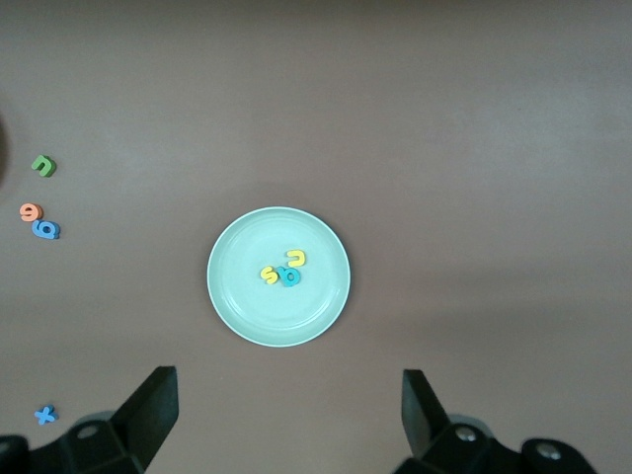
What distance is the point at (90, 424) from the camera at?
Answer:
10.9 cm
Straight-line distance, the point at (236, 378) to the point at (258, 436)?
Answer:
9.9 cm
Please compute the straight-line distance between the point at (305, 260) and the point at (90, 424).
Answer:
44.3 cm
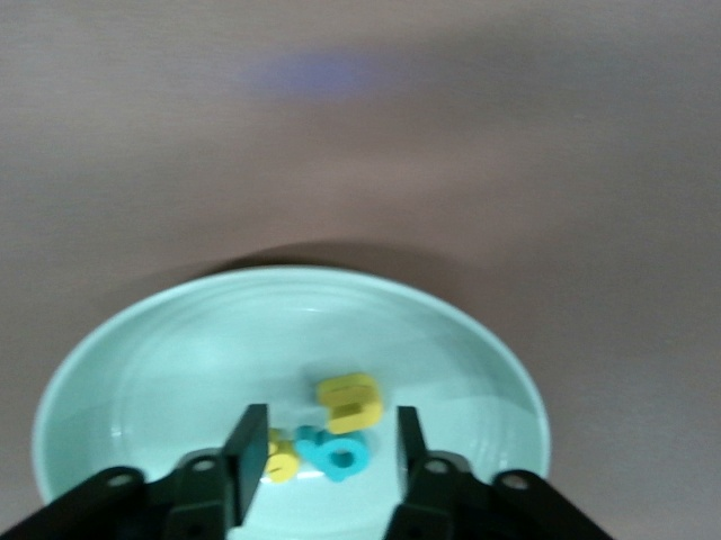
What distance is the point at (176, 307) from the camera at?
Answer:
14.7 cm
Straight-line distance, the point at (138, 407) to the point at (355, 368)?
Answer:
9.0 cm
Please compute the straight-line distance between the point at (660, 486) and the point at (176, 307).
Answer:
25.0 cm
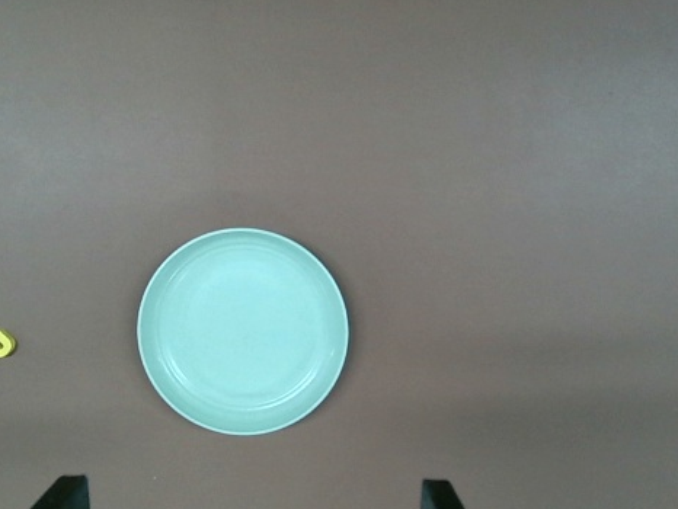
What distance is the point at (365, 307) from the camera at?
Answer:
55.3 cm
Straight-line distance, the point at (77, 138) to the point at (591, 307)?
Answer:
52.5 cm
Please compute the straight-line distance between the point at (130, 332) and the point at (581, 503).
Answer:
48.9 cm
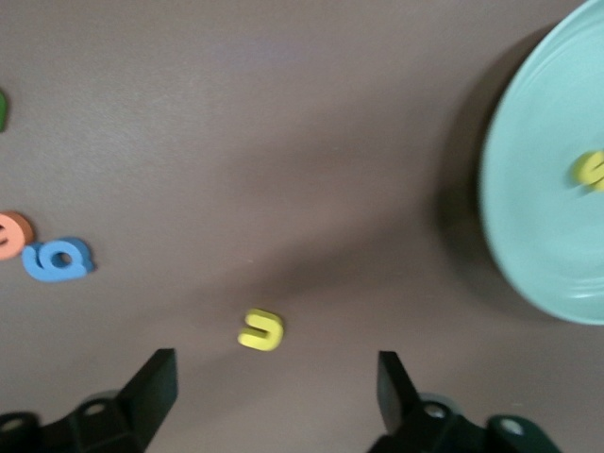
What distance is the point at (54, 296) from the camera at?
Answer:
22.4 cm
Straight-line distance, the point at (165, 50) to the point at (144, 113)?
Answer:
3.6 cm
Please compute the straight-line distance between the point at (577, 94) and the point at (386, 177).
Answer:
12.2 cm
